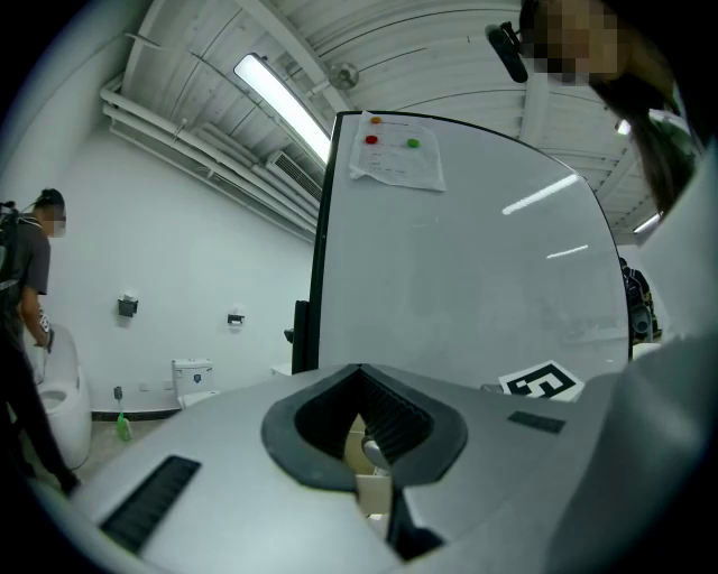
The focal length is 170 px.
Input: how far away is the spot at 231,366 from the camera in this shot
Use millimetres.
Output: 1629 mm.
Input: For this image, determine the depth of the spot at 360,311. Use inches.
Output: 10.3 in.
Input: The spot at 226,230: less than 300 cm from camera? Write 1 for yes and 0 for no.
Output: 1
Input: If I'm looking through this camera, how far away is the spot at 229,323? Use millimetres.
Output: 1677 mm.
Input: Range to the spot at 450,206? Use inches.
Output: 11.6 in.
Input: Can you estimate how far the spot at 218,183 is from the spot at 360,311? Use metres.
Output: 2.369 m.
